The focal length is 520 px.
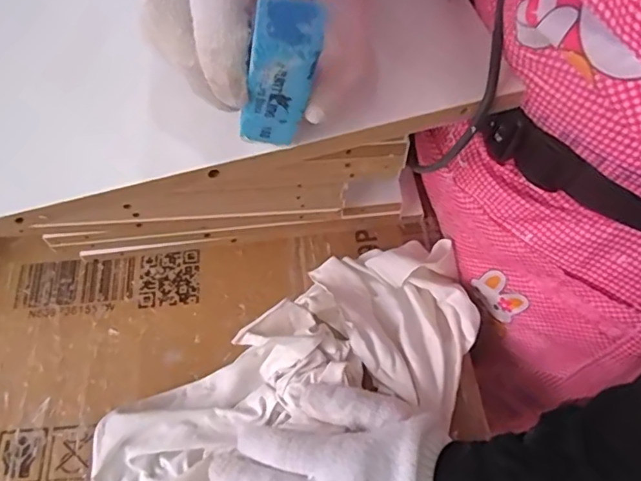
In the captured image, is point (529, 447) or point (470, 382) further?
point (470, 382)

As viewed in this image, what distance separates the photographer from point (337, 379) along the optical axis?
0.341m

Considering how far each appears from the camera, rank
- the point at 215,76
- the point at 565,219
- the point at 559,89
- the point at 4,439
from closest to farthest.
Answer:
the point at 215,76
the point at 559,89
the point at 565,219
the point at 4,439

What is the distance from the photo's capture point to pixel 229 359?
1.260 feet

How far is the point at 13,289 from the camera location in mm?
418

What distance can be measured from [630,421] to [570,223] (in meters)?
0.126

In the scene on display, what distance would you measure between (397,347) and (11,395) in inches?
11.52

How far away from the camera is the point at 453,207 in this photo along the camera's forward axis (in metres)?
0.362

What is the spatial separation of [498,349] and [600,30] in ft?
0.883

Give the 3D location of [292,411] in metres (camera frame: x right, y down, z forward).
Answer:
(-0.019, 0.114, 0.337)

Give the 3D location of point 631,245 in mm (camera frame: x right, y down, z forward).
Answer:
(168, 3, 297)

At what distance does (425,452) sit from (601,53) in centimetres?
22.2

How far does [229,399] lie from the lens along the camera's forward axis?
14.15 inches

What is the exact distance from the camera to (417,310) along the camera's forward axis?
1.277 feet

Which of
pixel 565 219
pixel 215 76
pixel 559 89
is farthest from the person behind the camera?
pixel 565 219

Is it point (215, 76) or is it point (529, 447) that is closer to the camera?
point (215, 76)

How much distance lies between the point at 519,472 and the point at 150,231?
299 mm

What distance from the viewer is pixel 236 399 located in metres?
0.360

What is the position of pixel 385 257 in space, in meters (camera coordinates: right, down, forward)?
(0.049, 0.014, 0.402)

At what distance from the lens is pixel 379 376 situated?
0.355 metres

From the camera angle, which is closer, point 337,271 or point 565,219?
point 565,219

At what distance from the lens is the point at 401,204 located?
1.370 feet

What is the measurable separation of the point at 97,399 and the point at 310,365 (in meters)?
0.163
